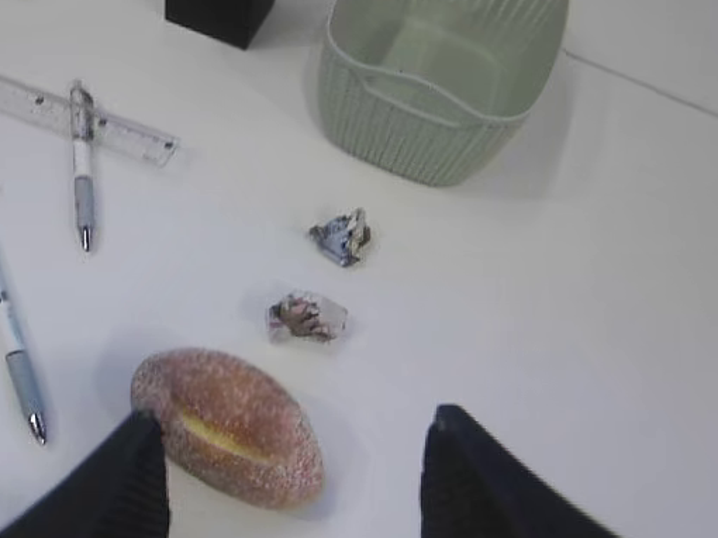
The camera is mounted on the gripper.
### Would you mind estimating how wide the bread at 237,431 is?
I'd put it at 5.9cm.

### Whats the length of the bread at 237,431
around 11.3cm

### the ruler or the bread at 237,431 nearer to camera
The bread, by the look of it.

